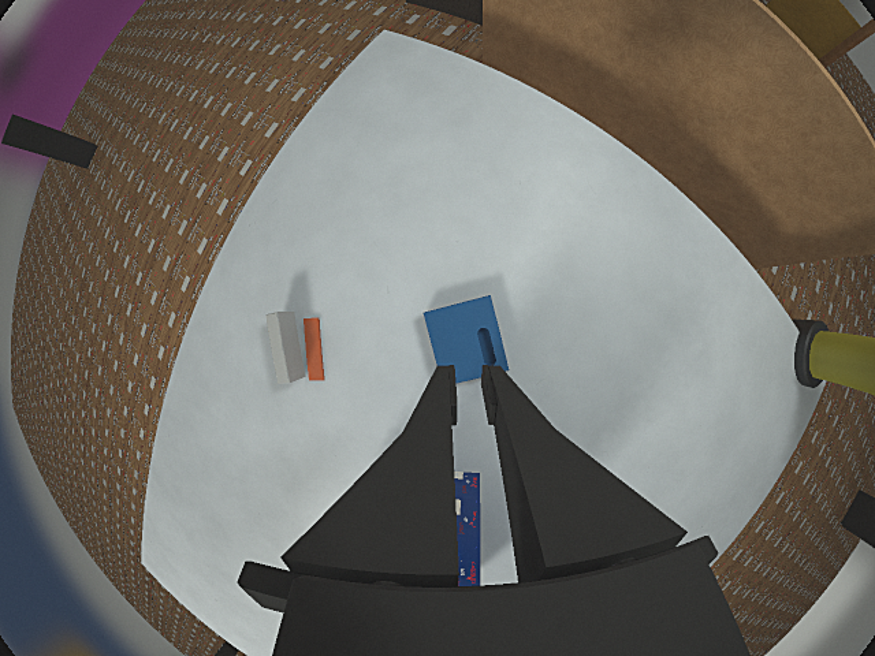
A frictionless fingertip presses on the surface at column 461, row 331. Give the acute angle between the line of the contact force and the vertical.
approximately 0°
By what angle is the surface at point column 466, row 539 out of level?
approximately 90°
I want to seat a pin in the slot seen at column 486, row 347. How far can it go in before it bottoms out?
approximately 0.9 cm
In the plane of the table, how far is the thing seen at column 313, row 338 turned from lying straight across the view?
approximately 86°
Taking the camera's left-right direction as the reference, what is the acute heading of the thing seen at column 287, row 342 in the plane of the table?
approximately 80°
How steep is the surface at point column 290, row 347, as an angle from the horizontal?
approximately 89°
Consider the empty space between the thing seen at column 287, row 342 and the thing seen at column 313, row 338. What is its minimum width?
approximately 0.5 cm
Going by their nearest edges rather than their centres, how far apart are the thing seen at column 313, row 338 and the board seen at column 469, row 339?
approximately 10.5 cm
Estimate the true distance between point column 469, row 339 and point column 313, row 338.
approximately 15.0 cm
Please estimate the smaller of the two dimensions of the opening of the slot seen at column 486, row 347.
approximately 1.0 cm
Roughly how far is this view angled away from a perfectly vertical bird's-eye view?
approximately 7°
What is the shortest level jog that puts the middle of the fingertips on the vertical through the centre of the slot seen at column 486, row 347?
approximately 1.5 cm
